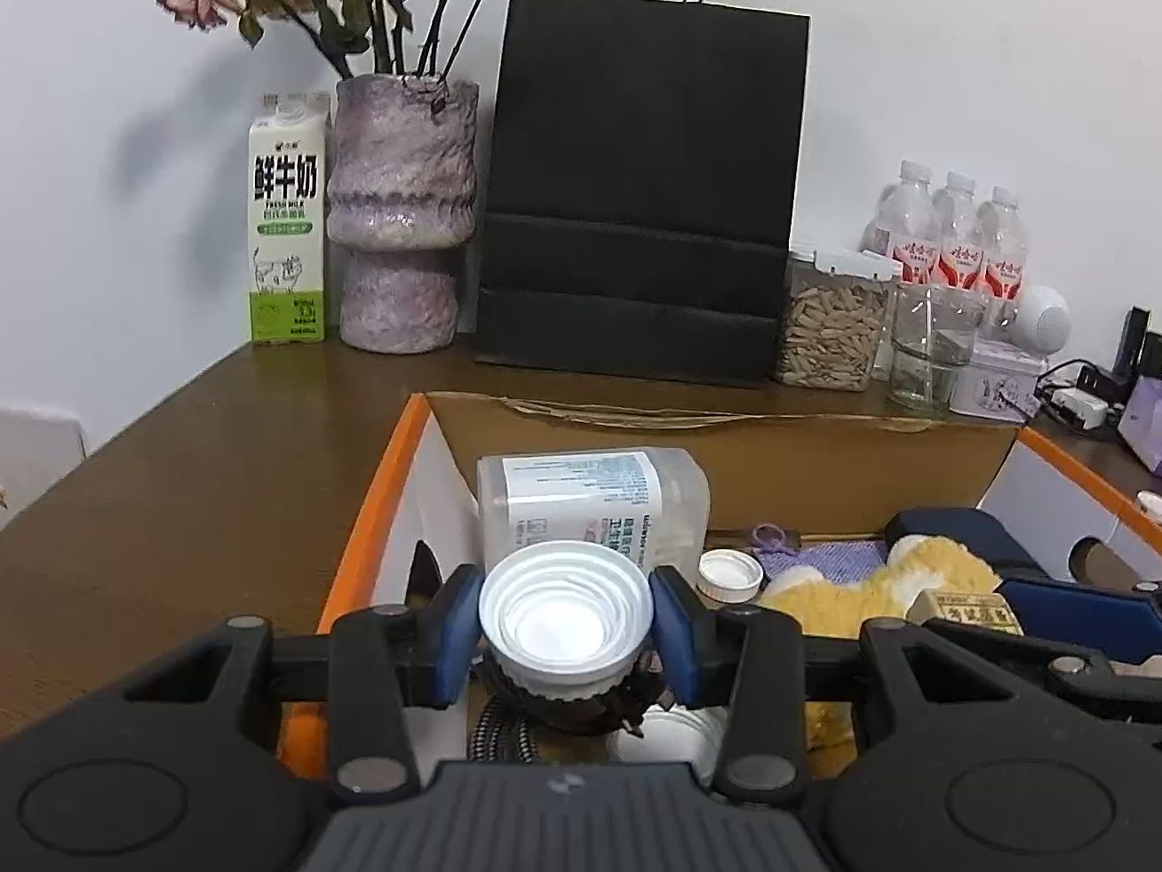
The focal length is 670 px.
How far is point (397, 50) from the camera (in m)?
0.465
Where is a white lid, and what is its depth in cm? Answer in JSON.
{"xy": [566, 610], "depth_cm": 13.6}
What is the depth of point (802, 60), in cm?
46.6
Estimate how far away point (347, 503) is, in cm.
33.8
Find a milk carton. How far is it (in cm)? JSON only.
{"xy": [285, 137], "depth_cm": 51.7}
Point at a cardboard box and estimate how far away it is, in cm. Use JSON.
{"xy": [832, 478], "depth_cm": 31.6}
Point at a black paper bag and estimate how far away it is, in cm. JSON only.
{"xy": [635, 229], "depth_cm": 53.2}
